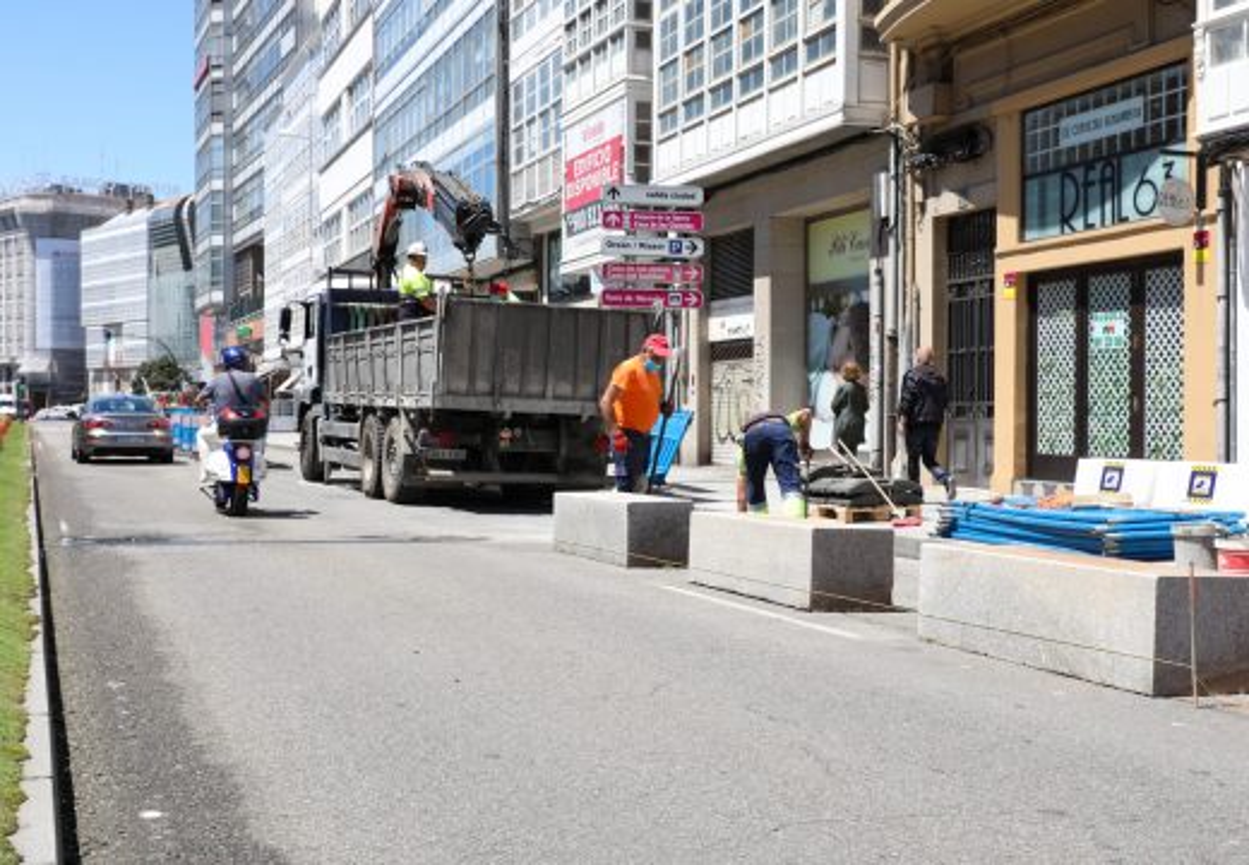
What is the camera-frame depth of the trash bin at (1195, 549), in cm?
816.4
